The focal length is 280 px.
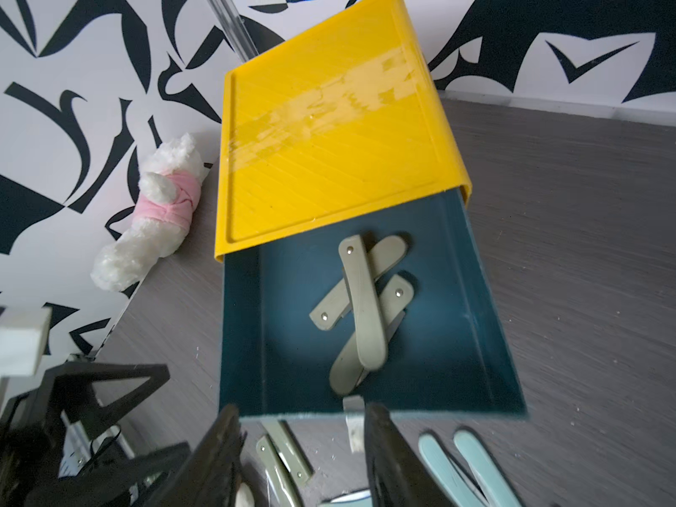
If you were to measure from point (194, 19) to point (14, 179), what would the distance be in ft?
1.327

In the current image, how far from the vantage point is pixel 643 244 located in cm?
33.8

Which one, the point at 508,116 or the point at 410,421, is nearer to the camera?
the point at 410,421

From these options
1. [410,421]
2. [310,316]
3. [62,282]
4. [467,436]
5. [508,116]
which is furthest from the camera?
[62,282]

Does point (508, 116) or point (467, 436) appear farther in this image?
point (508, 116)

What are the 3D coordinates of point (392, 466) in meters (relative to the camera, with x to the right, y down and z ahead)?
(0.012, 0.044, 0.064)

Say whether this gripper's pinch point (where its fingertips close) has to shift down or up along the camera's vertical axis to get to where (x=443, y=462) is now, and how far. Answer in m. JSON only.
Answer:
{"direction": "down", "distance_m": 0.157}

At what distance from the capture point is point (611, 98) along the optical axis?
0.405 metres

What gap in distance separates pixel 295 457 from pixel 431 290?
289 mm

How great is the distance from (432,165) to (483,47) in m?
0.358

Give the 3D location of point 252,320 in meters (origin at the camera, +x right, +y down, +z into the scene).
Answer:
(-0.074, 0.053, 0.236)

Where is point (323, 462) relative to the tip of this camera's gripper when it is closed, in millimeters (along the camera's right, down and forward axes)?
(-10, 192, 257)

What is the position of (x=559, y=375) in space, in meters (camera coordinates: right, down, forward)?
(0.228, 0.119, 0.319)

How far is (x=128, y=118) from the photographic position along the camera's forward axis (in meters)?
0.486

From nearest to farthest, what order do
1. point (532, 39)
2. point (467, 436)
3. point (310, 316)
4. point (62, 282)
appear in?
point (310, 316), point (467, 436), point (532, 39), point (62, 282)

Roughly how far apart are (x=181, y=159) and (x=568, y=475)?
2.129 ft

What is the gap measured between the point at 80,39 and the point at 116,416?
51.4cm

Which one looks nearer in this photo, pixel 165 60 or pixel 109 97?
pixel 109 97

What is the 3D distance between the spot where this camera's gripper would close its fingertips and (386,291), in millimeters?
141

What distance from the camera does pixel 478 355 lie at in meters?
0.203

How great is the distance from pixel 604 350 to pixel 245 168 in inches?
15.41

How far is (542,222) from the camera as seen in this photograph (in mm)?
375

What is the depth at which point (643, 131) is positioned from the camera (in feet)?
1.242

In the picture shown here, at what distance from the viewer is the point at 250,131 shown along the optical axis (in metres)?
0.246

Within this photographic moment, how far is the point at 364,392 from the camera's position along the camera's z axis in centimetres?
21.1

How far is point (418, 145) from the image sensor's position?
7.51 inches

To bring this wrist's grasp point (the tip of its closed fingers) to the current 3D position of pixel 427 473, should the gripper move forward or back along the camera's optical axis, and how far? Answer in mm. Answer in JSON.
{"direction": "back", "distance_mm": 32}
